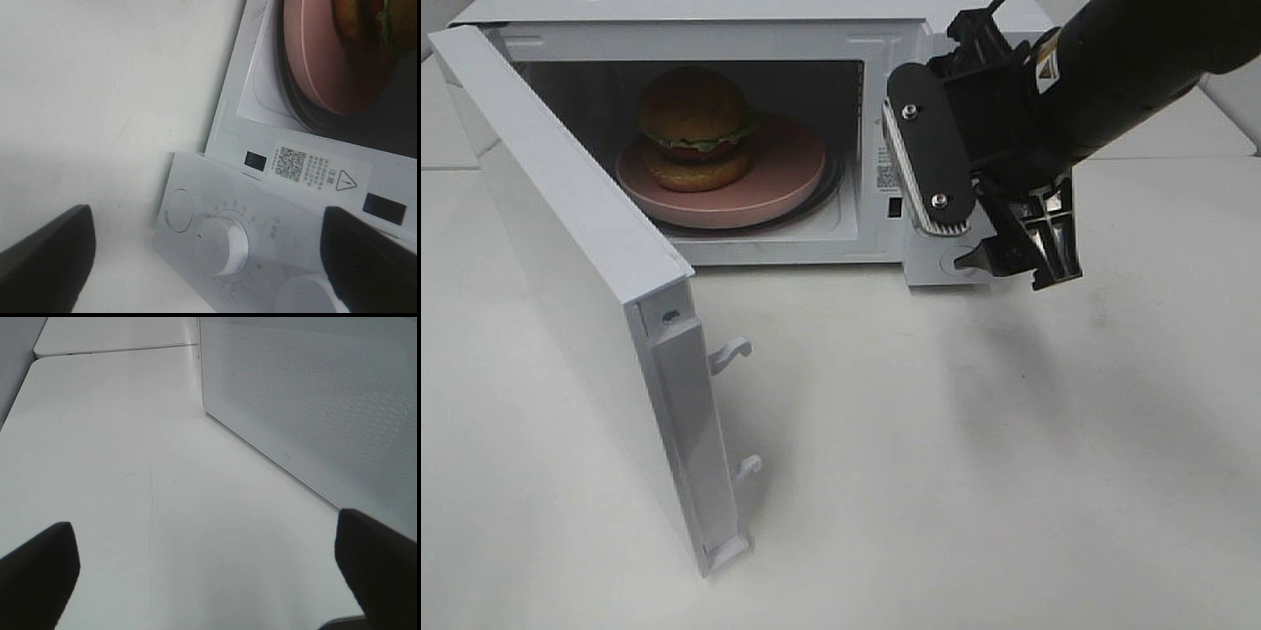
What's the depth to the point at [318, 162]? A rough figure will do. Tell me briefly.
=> About 19 centimetres from the camera.
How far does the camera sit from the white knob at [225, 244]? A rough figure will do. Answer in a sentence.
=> I'd say 21 centimetres.
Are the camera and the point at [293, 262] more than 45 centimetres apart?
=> no
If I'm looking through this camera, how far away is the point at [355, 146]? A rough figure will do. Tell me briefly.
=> About 18 centimetres from the camera.
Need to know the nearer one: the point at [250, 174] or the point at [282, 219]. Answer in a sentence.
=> That's the point at [282, 219].
